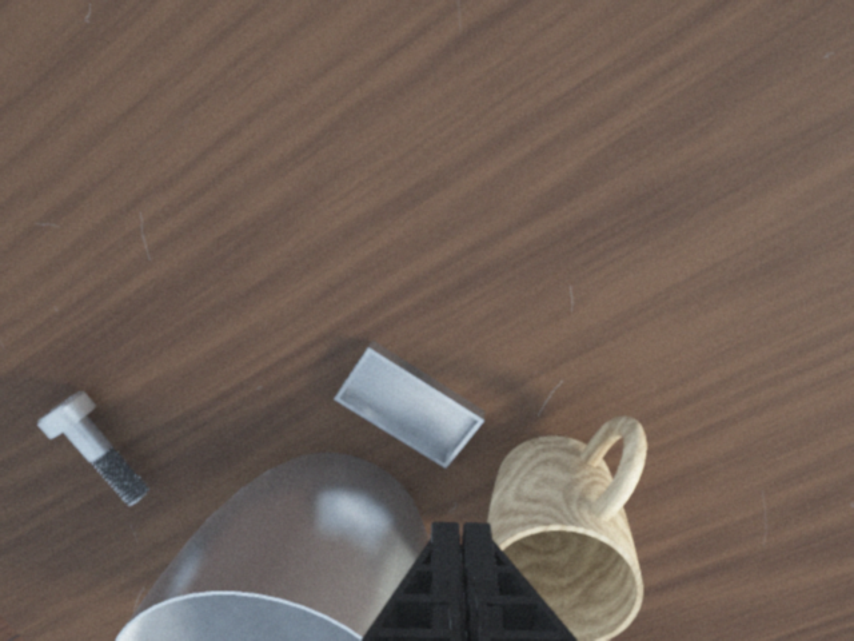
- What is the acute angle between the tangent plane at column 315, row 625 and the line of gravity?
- 16 deg.
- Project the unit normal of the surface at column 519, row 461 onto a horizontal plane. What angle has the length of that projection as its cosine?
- 6 deg.
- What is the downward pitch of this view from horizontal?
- 66 deg.
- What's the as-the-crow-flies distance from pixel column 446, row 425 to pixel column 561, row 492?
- 3.2 inches.
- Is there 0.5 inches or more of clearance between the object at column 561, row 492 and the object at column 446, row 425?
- Yes.
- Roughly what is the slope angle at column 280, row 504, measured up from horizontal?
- 84 deg.
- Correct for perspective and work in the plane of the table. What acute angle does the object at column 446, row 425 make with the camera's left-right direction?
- 32 deg.
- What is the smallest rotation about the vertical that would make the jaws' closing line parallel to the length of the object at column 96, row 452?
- 56 deg.
